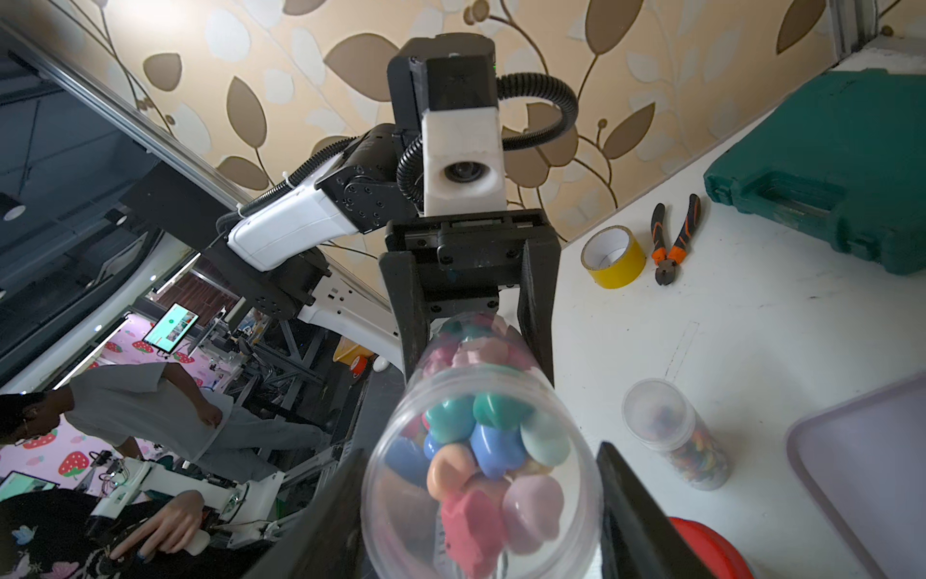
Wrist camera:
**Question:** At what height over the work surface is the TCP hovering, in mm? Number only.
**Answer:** 339

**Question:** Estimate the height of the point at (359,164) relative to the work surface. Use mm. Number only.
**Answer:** 402

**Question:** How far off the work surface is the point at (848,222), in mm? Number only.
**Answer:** 51

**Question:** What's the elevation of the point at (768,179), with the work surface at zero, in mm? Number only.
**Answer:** 42

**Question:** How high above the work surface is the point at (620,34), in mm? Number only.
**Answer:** 224

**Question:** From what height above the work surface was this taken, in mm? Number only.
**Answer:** 414

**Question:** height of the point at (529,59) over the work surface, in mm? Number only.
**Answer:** 294

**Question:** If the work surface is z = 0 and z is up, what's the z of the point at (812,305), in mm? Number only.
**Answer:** 0

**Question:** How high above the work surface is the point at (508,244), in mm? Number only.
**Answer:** 327

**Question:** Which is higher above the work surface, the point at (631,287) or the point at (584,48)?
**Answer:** point at (584,48)

